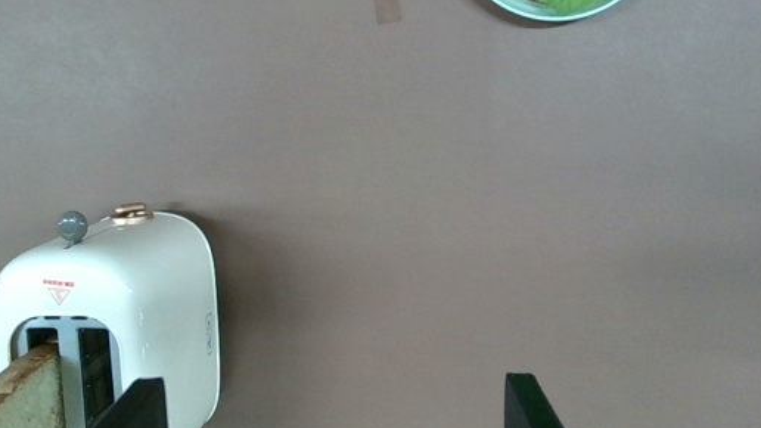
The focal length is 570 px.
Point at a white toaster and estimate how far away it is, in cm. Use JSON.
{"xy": [126, 295], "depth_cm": 43.1}
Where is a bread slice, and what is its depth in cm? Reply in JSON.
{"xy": [14, 422], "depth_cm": 39.0}
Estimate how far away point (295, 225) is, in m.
0.58
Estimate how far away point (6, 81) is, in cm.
58.1
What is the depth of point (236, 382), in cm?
60.3
